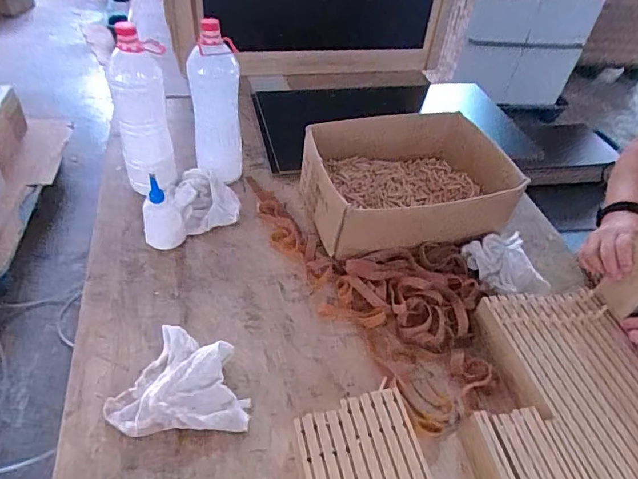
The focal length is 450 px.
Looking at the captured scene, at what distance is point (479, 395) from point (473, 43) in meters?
2.296

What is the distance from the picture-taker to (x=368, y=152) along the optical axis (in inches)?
37.60

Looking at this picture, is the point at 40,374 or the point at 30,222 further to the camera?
the point at 30,222

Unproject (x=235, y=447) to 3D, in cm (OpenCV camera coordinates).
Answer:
(-10.7, 26.4, 57.8)

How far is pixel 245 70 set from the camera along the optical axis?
4.266 feet

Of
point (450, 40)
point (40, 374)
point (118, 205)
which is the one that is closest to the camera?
point (118, 205)

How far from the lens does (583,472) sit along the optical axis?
537mm

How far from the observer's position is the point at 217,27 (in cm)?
73.2

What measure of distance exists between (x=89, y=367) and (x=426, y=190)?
684 millimetres

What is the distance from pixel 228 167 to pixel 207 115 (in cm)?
11.4

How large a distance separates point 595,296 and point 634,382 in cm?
14.3

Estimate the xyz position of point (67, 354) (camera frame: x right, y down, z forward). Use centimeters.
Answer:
(-84.9, 38.6, 153.1)

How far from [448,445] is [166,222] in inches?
21.28

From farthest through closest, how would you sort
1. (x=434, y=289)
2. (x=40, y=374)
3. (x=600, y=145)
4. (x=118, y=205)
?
(x=600, y=145) → (x=40, y=374) → (x=118, y=205) → (x=434, y=289)

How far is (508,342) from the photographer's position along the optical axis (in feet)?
2.180

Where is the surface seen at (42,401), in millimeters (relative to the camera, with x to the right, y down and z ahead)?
(-859, 503, 1410)

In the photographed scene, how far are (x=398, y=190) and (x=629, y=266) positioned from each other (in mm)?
400

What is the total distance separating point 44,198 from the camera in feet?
6.026

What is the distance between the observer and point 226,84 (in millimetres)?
826

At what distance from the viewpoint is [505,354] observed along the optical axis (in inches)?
25.93

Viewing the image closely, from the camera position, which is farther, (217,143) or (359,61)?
(359,61)

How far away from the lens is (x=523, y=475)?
21.07 inches

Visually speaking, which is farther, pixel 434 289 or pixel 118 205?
pixel 118 205
